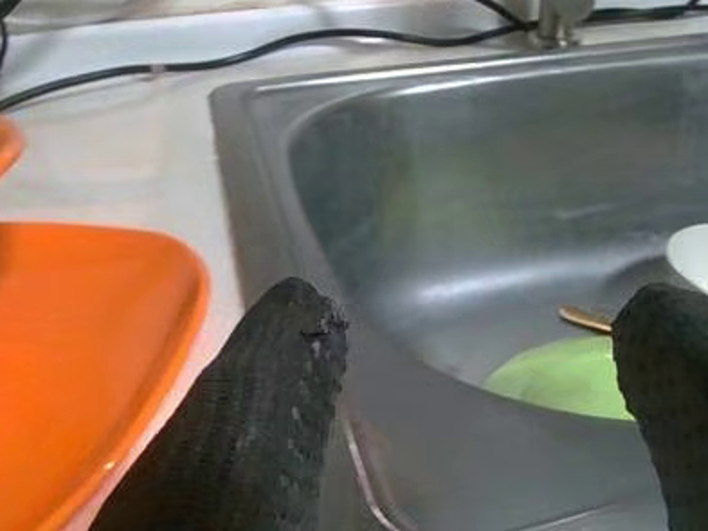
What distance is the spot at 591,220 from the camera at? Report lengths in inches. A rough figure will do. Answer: 23 inches
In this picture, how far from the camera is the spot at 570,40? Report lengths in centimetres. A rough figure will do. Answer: 55 centimetres
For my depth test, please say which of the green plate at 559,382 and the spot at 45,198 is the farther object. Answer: the green plate at 559,382
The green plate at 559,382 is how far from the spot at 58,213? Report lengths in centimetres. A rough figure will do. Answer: 31 centimetres
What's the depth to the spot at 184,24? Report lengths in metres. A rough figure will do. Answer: 0.55 metres
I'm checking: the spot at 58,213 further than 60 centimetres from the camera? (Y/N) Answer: N
